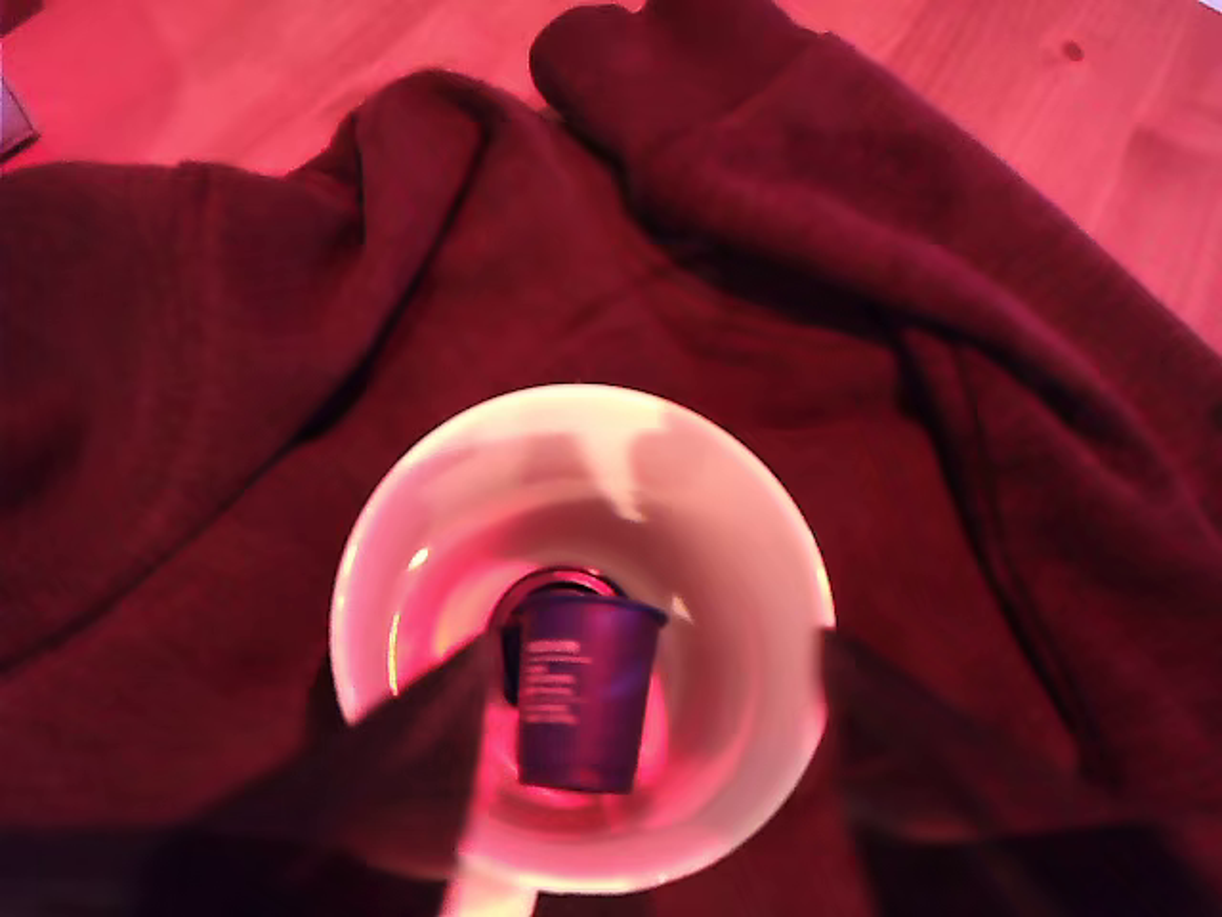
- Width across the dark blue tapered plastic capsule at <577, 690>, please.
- 2.7 cm
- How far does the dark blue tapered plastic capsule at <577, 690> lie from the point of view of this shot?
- 17.2 cm
